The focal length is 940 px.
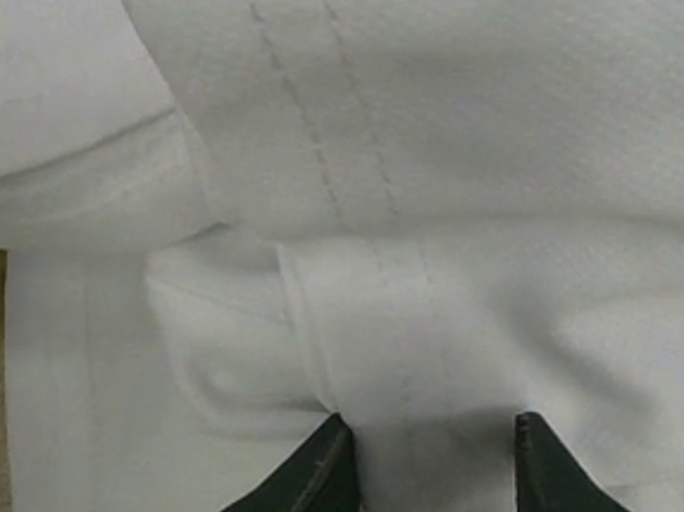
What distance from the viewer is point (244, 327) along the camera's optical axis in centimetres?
14.6

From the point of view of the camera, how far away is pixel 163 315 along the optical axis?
151 mm

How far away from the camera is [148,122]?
5.30 inches

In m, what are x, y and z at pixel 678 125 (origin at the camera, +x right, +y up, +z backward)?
(0.040, 0.016, -0.110)

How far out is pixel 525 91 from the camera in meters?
0.11

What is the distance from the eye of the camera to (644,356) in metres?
0.14

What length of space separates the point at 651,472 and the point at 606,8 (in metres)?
0.09

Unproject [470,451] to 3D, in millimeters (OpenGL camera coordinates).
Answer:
(21, -32, -149)

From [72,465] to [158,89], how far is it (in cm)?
8.1

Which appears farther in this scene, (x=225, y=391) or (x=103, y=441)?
(x=103, y=441)

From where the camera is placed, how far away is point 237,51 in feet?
0.34

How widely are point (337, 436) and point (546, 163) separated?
0.164 ft

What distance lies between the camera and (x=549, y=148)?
0.369 feet

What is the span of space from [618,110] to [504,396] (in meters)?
0.05

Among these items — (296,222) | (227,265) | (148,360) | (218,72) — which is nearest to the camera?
(218,72)

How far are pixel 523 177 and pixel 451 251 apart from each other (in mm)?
19

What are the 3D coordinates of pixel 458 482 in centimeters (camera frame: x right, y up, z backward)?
(1.9, -3.7, -15.2)

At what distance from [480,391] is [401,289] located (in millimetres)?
22

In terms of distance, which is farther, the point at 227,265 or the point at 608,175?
the point at 227,265

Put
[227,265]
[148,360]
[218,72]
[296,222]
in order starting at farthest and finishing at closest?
[148,360] > [227,265] > [296,222] > [218,72]

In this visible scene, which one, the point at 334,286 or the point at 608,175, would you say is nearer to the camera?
the point at 608,175

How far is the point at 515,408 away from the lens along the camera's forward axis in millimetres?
144

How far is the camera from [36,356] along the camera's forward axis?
0.18m
